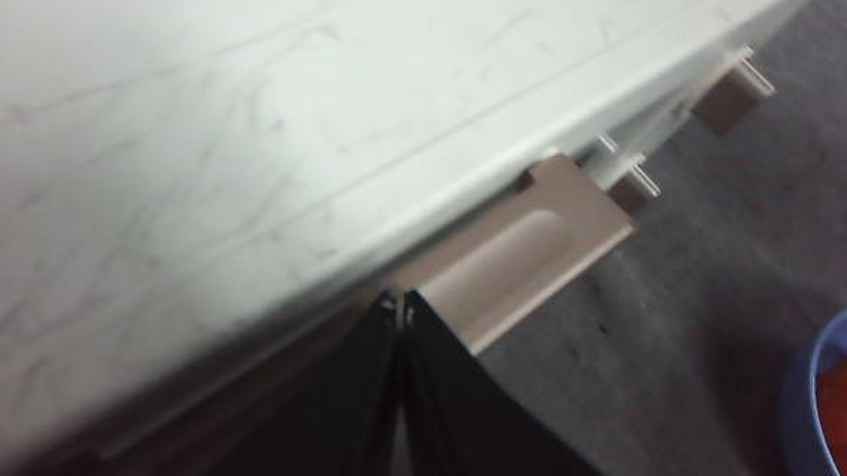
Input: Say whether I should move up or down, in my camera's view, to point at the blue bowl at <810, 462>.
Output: Down.
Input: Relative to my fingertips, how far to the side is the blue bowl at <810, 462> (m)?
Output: 0.191 m right.
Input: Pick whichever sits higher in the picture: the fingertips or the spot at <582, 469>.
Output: The fingertips.
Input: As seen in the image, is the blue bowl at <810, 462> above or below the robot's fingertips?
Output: Below.
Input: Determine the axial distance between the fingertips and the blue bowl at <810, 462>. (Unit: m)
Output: 0.118 m.
